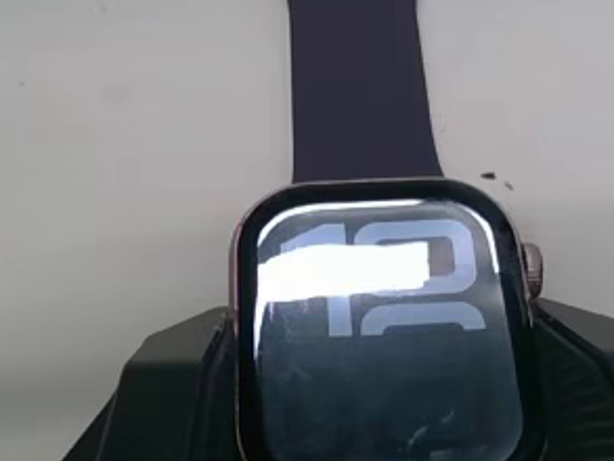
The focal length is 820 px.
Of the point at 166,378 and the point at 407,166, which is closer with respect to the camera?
the point at 166,378

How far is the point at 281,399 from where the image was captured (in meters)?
0.089

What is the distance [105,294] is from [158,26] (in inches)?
1.93

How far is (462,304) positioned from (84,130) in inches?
2.55

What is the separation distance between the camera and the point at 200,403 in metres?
0.076

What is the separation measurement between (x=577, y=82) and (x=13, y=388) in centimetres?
9.4

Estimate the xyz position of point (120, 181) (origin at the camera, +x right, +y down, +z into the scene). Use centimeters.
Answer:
(-2.7, -0.7, 12.0)

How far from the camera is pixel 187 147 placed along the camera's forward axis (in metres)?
0.123

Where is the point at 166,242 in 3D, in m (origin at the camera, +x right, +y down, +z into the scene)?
(-0.020, 0.002, 0.115)

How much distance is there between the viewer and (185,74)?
0.130 metres

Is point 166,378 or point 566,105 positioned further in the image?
point 566,105

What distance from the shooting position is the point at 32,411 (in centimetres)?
10.3

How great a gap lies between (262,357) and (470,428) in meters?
0.024

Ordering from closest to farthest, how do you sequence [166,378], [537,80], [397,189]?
[166,378]
[397,189]
[537,80]

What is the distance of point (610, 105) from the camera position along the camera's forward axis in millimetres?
125

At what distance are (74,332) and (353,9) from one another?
0.067m

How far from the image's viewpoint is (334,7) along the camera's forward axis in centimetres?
13.4

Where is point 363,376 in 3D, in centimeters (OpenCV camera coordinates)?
(0.6, 1.6, 9.0)

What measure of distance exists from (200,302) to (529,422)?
47mm

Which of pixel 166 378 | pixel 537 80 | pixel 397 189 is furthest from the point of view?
pixel 537 80

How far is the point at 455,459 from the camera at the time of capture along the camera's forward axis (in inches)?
3.33

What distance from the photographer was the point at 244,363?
9.1 cm
